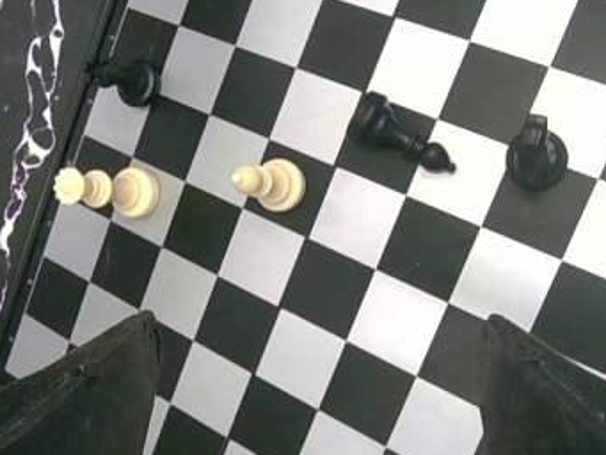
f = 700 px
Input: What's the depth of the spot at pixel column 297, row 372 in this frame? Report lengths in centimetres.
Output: 32.7 centimeters
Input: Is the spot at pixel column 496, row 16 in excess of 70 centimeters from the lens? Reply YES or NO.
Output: NO
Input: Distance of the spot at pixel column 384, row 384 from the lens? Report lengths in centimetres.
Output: 31.0 centimeters
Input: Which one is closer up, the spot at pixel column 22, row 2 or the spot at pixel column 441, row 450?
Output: the spot at pixel column 441, row 450
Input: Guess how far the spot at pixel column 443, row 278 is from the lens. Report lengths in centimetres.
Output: 30.0 centimeters
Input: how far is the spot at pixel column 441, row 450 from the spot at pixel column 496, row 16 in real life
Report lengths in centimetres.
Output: 18.7 centimeters
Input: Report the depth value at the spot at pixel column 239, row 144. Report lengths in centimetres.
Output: 34.0 centimeters
